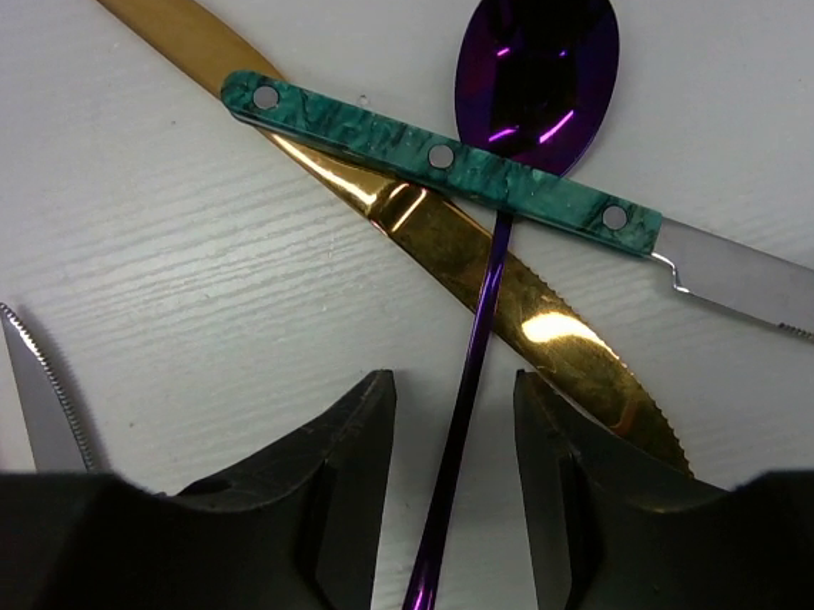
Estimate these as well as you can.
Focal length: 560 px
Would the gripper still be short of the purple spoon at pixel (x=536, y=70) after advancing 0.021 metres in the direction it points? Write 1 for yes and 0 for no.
1

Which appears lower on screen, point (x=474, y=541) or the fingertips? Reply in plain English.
In the image, point (x=474, y=541) appears lower than the fingertips.

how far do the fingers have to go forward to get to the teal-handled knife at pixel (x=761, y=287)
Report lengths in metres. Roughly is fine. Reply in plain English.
Along the gripper's pointing direction, the teal-handled knife at pixel (x=761, y=287) lies ahead of the fingertips by 0.02 metres.

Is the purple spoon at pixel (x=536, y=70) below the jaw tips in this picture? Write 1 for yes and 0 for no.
0.

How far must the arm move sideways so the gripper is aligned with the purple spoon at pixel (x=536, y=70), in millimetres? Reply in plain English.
The side-to-side move that centers the gripper on the purple spoon at pixel (x=536, y=70) is 21 millimetres to the right.

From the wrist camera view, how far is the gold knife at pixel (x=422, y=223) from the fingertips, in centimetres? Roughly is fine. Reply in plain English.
From the fingertips, the distance to the gold knife at pixel (x=422, y=223) comes to 4 centimetres.

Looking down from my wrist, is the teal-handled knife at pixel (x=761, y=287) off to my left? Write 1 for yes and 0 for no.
0

